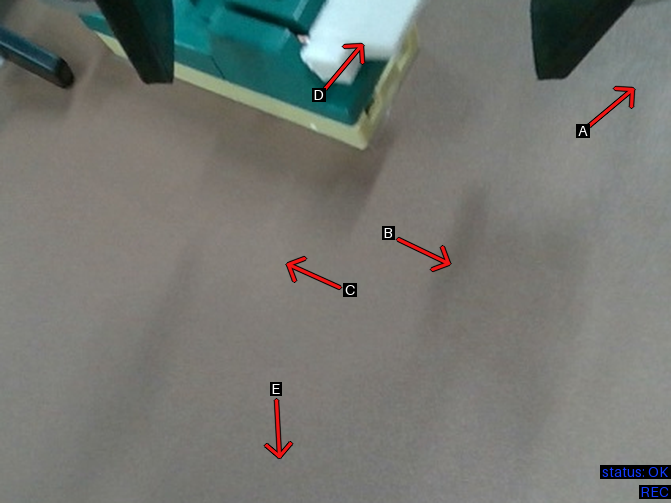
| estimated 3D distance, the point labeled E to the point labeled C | 0.064 m |
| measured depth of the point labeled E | 0.195 m |
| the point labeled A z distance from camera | 0.202 m |
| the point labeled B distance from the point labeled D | 0.072 m |
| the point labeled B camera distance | 0.200 m |
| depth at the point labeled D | 0.176 m |
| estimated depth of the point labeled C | 0.213 m |
